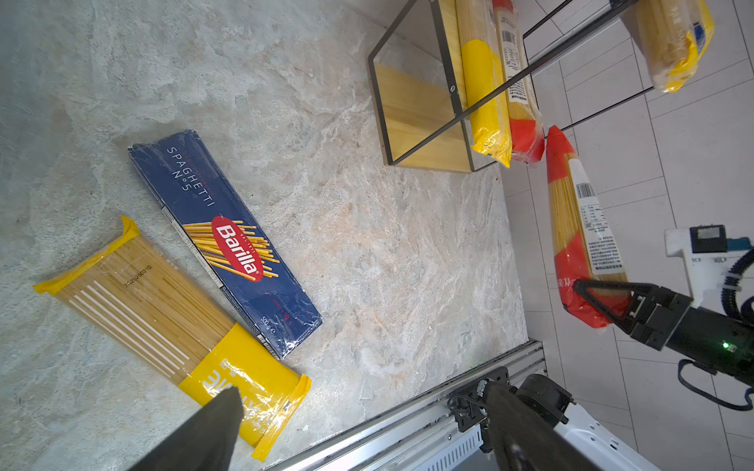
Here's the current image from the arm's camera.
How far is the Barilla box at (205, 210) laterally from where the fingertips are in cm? left: 18.2 centimeters
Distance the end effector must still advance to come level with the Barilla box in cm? 22.0 centimeters
